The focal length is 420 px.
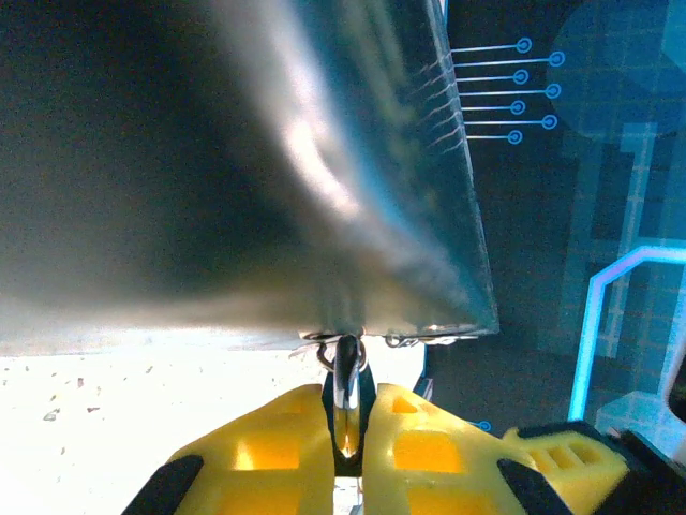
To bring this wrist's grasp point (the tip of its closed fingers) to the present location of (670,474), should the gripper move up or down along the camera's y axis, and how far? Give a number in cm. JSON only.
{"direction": "down", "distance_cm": 4.9}

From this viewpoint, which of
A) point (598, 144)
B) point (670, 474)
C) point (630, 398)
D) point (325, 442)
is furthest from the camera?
point (630, 398)

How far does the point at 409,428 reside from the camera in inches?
2.79

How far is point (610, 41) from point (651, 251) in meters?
0.256

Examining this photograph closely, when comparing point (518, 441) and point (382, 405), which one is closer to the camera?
point (382, 405)

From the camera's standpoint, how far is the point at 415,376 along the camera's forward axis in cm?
54.6

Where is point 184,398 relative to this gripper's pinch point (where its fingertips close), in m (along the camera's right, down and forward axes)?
(-0.061, 0.019, 0.064)

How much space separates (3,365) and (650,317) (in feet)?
2.084

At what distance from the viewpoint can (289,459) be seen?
0.070m

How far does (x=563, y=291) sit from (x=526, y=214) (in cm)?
11.5

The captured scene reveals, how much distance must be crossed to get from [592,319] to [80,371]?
595 mm

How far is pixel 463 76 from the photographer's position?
553 millimetres

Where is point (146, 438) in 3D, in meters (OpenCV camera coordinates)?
(-0.067, 0.062, 0.141)

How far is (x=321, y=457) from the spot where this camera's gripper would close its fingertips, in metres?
0.030

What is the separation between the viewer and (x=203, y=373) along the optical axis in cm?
16.5

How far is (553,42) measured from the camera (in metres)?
0.504

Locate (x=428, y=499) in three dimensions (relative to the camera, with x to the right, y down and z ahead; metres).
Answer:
(0.012, 0.034, 0.058)

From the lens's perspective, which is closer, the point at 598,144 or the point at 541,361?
the point at 598,144

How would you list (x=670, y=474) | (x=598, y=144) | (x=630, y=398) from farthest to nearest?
(x=630, y=398), (x=598, y=144), (x=670, y=474)

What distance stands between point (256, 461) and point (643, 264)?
23.33 inches

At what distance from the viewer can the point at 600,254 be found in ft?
1.742

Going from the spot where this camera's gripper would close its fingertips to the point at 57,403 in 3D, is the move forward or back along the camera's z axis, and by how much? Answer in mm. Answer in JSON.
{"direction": "forward", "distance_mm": 19}

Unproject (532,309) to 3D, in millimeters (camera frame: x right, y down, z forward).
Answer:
(264, 73, 579)

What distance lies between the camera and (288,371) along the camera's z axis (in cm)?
23.0

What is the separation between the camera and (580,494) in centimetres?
15.0

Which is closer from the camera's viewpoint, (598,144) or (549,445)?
(549,445)

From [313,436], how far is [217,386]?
11.7cm
